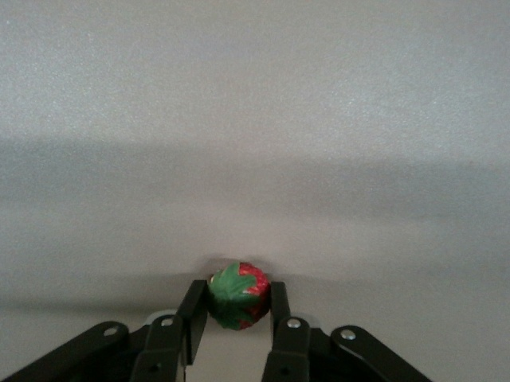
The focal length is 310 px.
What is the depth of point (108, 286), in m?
0.160
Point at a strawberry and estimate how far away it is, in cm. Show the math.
Position in the image: (240, 286)
Endpoints: (237, 329), (240, 263)
Span in the image = sqrt((240 - 237)^2 + (329 - 263)^2) = 66 px
Physical span: about 3.2 cm
Distance = focal length * physical span / span in the image = 310 * 3.2 / 66 = 15.0 cm
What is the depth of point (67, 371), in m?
0.089
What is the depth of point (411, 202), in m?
0.161
